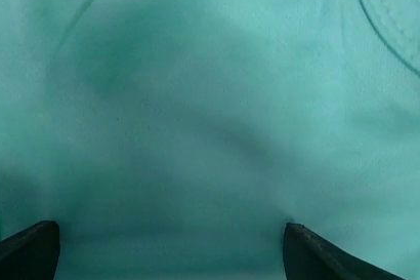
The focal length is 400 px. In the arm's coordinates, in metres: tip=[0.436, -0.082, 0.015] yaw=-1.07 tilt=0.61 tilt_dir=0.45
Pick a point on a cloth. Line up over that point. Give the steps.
Cloth: at (171, 142)
Going straight down, the gripper lands at: (168, 231)
Offset right in the picture ≈ 0.001 m
Offset up in the picture ≈ 0.034 m
Picture right, in the arm's axes = (cos(yaw), sin(yaw)) = (cos(-1.07), sin(-1.07)) = (0.480, -0.877)
Picture up, in the arm's axes = (-sin(yaw), cos(yaw)) = (0.877, 0.480)
Move = offset right * picture right + offset up * picture up = 0.001 * (0.480, -0.877) + 0.034 * (0.877, 0.480) = (0.030, 0.015) m
Goal = tip + move = (0.436, -0.082) + (0.030, 0.015) = (0.466, -0.067) m
Distance to move = sqrt(0.030^2 + 0.015^2) = 0.034 m
Lined up before the move (within 0.02 m)? 0.034 >= 0.02, so no
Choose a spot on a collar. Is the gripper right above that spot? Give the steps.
Collar: at (416, 39)
Going straight down, the gripper lands at: (168, 231)
Offset right in the picture ≈ 0.080 m
Offset up in the picture ≈ 0.068 m
Picture right, in the arm's axes = (cos(yaw), sin(yaw)) = (cos(-1.07), sin(-1.07)) = (0.480, -0.877)
Picture up, in the arm's axes = (-sin(yaw), cos(yaw)) = (0.877, 0.480)
Move = offset right * picture right + offset up * picture up = 0.080 * (0.480, -0.877) + 0.068 * (0.877, 0.480) = (0.098, -0.038) m
Goal = tip + move = (0.436, -0.082) + (0.098, -0.038) = (0.534, -0.120) m
Distance to move = sqrt(0.098^2 + (-0.038)^2) = 0.105 m
Lined up (within 0.02 m)? 0.105 >= 0.02, so no
